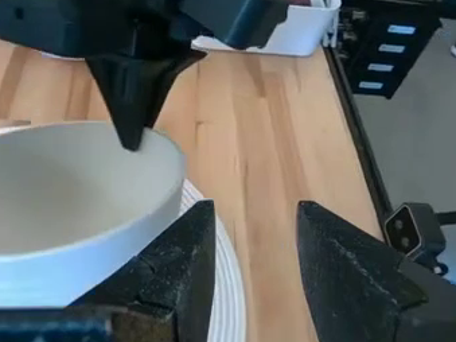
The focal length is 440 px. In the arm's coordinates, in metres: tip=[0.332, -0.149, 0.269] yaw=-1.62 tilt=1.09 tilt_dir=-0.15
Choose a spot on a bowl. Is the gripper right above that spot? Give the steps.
Bowl: at (66, 191)
Spot straight below the gripper: below the image
Offset right in the image ≈ -0.084 m
Offset up in the image ≈ 0.116 m
Image right, in the arm's axes = (cos(yaw), sin(yaw)) = (cos(-1.62), sin(-1.62)) = (-0.049, -0.999)
Image up, in the arm's axes = (-sin(yaw), cos(yaw)) = (0.999, -0.049)
Move = offset right · image right + offset up · image up = -0.084 · (-0.049, -0.999) + 0.116 · (0.999, -0.049) = (0.120, 0.078) m
Goal = tip + move = (0.332, -0.149) + (0.120, 0.078) = (0.452, -0.071) m
Distance to move = √(0.120² + 0.078²) = 0.143 m
Lined up (within 0.02 m)? 0.143 ≥ 0.02, so no
